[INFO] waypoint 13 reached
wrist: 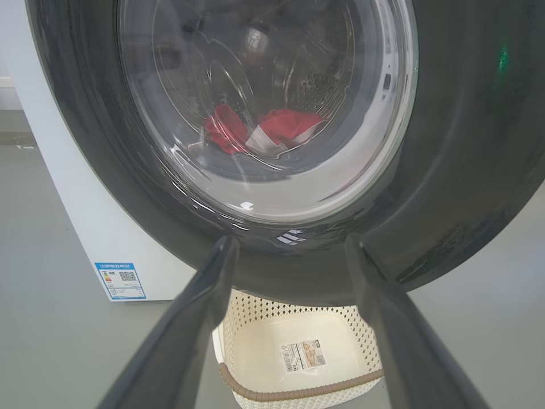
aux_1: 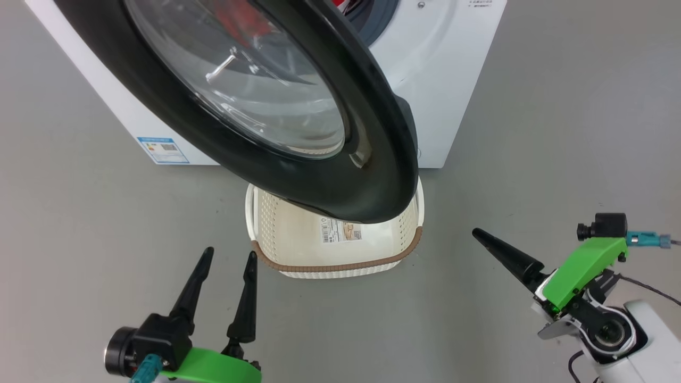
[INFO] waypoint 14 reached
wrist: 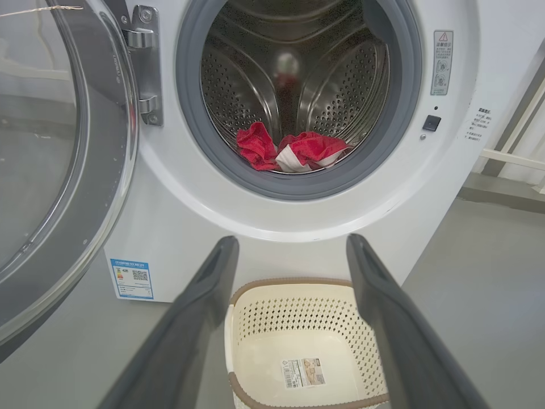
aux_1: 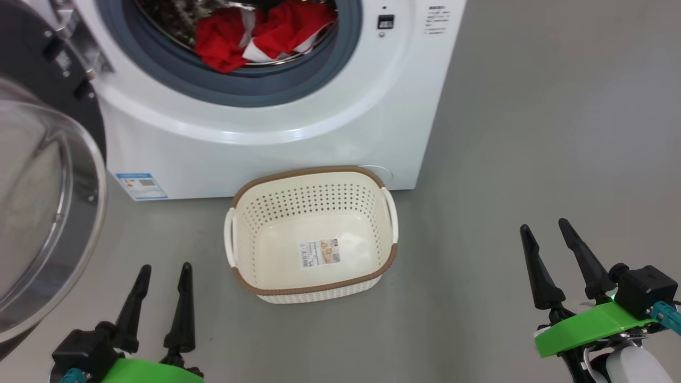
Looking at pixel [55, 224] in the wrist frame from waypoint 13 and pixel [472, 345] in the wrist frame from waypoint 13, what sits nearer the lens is pixel [472, 345] in the wrist frame from waypoint 13.
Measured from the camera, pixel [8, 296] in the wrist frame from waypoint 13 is 60.2 centimetres away.
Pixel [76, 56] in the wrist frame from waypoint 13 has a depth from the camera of 28.0 centimetres.
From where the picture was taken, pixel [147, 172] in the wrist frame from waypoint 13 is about 36.1 centimetres away.
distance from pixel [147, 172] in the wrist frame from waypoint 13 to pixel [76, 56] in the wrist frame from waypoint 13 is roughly 14.1 centimetres
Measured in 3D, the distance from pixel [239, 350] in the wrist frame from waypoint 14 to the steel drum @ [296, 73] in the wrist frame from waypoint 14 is 62.2 centimetres.
